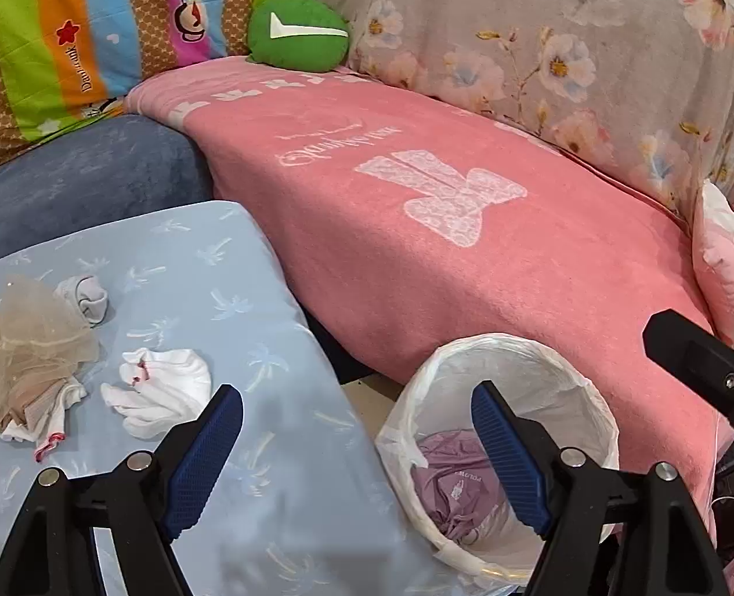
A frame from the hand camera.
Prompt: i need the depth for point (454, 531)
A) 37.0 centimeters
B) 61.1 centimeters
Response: A

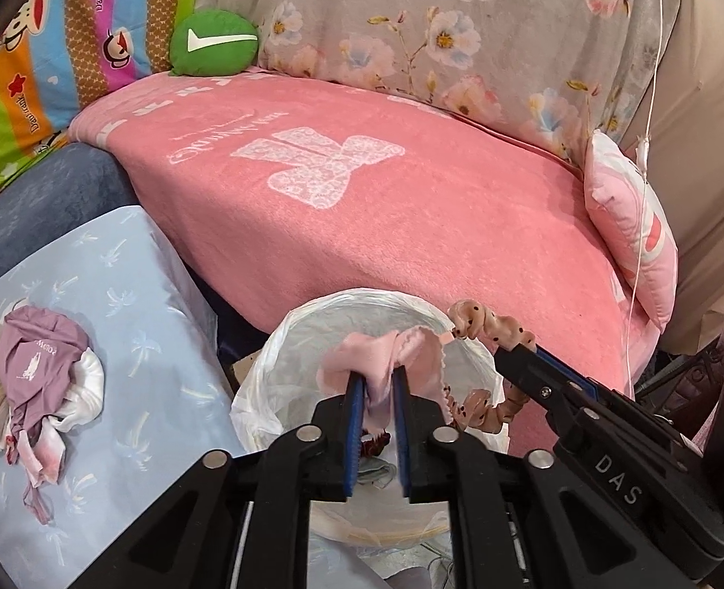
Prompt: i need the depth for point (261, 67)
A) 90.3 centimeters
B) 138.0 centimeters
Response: A

